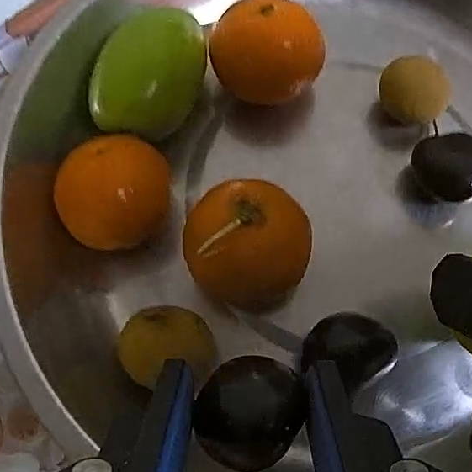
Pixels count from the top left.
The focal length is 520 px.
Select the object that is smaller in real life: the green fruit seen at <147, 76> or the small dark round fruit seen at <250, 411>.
The small dark round fruit
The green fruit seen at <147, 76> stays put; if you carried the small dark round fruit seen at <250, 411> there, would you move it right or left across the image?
Left
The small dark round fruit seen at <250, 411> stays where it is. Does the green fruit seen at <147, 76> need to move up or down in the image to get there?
Down
